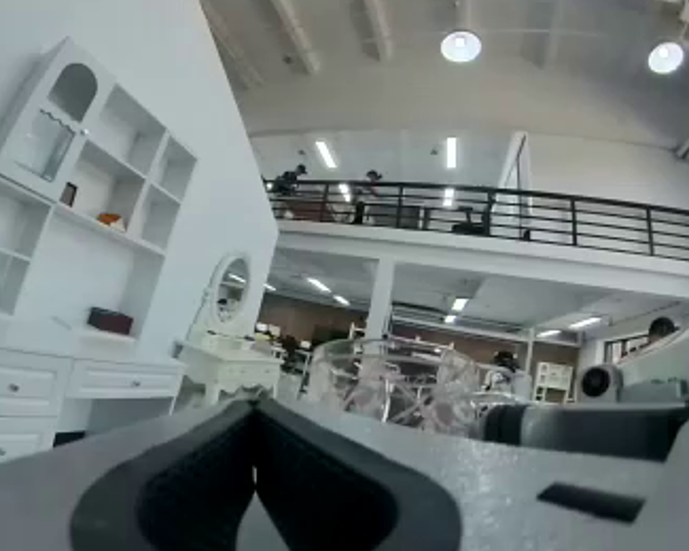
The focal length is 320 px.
Give me the range from the camera to the spot at <240, 66>. Measure in feet.
Answer:
16.8 feet
Give me the depth of the spot at <480, 66>. Measure in feet.
Answer:
16.5 feet
I want to know how far the spot at <480, 66> is from the spot at <357, 229>. Measure in feet.
Answer:
12.0 feet
